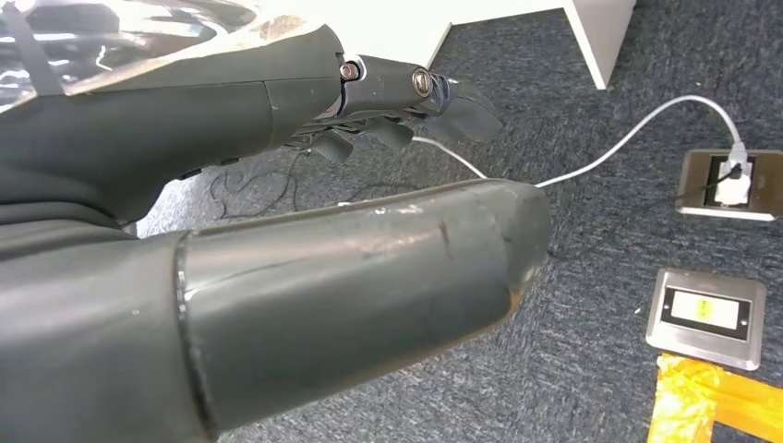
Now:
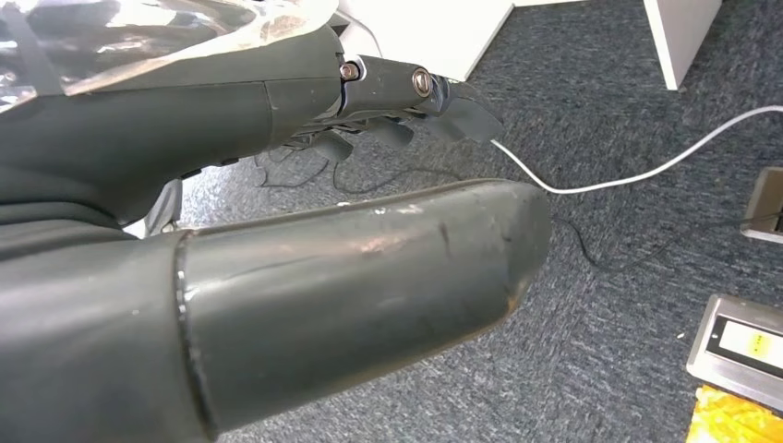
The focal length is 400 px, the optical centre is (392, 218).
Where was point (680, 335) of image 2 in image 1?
[637, 310]
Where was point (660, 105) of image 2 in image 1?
[593, 104]
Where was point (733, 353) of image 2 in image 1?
[684, 320]
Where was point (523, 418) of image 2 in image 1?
[504, 411]
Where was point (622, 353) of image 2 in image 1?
[588, 335]
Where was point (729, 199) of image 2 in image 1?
[663, 182]
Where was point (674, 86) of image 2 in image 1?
[602, 85]
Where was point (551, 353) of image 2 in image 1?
[523, 344]
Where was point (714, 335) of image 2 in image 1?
[665, 306]
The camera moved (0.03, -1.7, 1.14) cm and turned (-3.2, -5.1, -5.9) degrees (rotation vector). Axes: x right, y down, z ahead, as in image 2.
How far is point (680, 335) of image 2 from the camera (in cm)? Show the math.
Same point in image 1: (637, 310)
Lens distortion: small
With the camera's turn undone = (637, 310) rotated by (3.2, 5.1, 5.9) degrees = (675, 319)
Disparity in y = 319 - 335 = -16 px
Pixels from centre = 319 - 218 = 101 px
Depth = (focal length * move down - pixels from centre * move ahead) / disparity = (400 * (-1.7) - 101 * 1.14) / (-16) = (-680 - 115.14) / (-16) = -795.14 / (-16) = 49.7 cm
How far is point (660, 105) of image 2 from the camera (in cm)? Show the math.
Same point in image 1: (593, 104)
Lens distortion: small
With the camera's turn undone = (593, 104) rotated by (3.2, 5.1, 5.9) degrees = (657, 98)
Disparity in y = 98 - 105 = -7 px, too small to triangulate
Depth ≈ 68.2 cm
